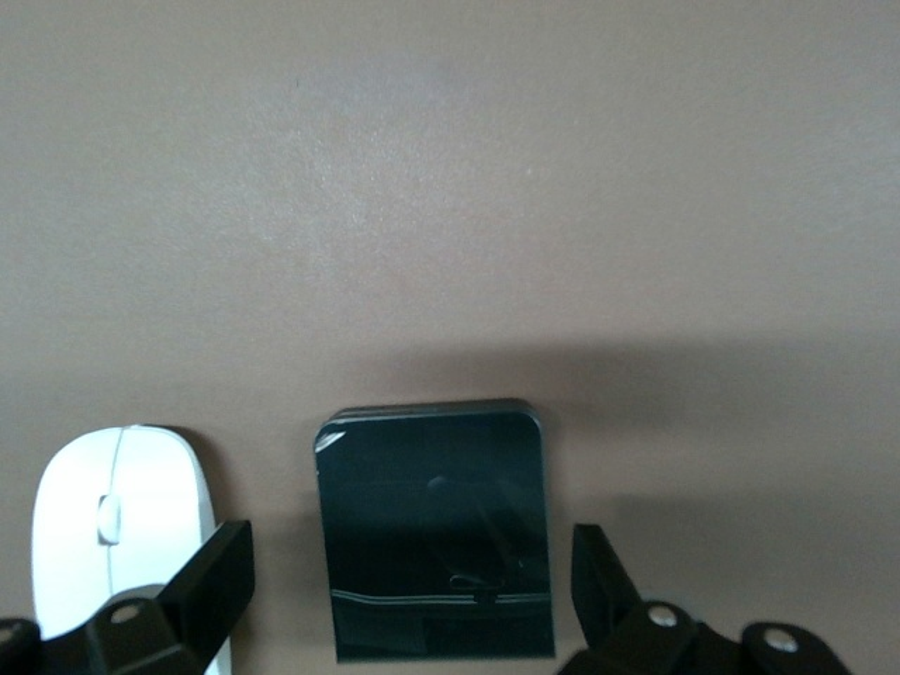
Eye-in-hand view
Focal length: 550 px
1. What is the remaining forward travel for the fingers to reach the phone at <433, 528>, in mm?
Estimated 7 millimetres.
